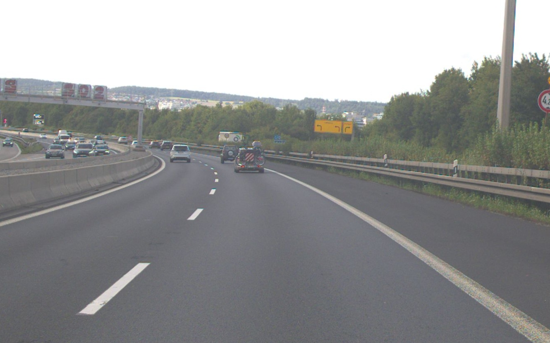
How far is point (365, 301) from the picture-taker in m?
14.3

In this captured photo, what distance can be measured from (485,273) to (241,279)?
3.20 metres

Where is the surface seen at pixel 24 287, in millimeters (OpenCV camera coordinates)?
(-2751, 1272, 15644)

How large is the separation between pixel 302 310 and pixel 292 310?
0.36ft

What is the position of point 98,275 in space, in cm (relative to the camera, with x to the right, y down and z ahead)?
(-212, 124, 1709)

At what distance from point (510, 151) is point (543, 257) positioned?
20.8 meters

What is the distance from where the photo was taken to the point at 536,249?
2202 centimetres

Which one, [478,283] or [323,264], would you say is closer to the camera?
[478,283]

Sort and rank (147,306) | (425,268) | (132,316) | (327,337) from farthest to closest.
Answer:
(425,268), (147,306), (132,316), (327,337)

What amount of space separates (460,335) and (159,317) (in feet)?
9.30

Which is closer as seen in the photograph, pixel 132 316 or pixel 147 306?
pixel 132 316

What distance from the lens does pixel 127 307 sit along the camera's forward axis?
1379cm

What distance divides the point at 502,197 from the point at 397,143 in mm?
33514

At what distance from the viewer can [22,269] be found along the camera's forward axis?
17.7 metres

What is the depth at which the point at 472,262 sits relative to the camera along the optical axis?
19284mm

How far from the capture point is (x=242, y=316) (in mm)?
13063

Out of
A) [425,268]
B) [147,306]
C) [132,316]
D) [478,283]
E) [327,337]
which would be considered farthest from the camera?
[425,268]

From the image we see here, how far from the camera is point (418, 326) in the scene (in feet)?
40.7

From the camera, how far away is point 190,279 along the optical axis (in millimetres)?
16452

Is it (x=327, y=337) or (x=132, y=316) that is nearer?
(x=327, y=337)

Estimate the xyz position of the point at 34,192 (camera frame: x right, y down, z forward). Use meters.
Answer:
(-6.29, 0.56, 37.26)

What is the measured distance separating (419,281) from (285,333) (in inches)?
190

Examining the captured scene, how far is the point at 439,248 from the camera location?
22.0 m
